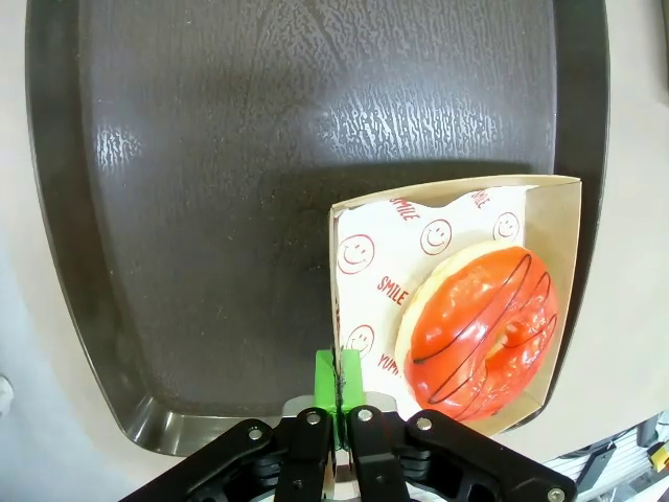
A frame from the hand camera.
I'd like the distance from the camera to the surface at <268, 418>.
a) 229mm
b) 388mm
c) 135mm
a
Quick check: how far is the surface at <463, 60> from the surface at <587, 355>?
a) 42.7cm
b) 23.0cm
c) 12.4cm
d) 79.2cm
b
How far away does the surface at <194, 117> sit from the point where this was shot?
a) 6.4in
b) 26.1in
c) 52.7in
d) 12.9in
a
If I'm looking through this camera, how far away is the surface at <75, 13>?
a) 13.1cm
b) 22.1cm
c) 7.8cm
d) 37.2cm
a
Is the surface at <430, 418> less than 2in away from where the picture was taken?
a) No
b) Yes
a
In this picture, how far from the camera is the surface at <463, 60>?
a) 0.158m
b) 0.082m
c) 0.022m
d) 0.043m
a
